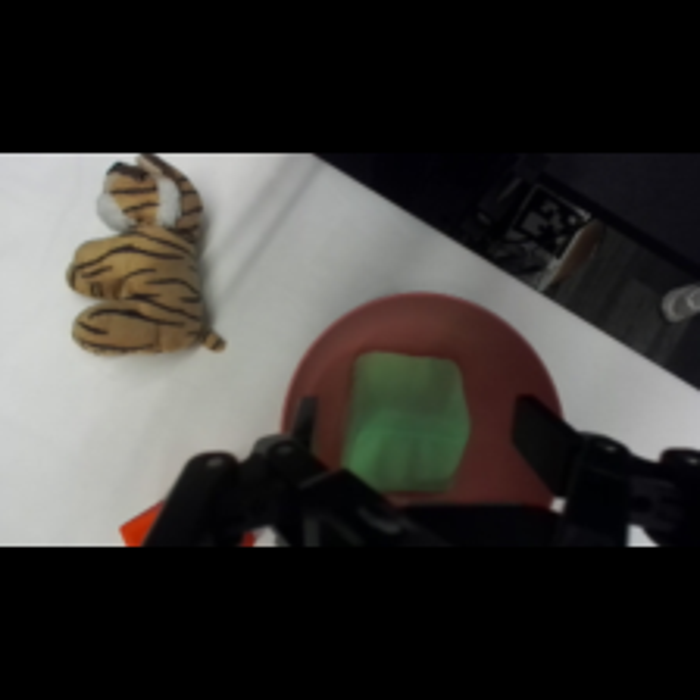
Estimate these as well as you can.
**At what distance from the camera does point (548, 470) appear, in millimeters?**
That's 131 millimeters.

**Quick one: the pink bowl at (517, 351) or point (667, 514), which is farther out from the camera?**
My answer is the pink bowl at (517, 351).

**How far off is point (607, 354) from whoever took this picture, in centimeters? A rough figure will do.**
It's about 30 centimeters away.

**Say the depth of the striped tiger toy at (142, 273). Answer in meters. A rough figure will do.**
Approximately 0.23 meters.

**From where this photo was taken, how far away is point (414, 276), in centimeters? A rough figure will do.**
Maybe 30 centimeters.

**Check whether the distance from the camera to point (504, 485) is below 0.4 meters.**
Yes

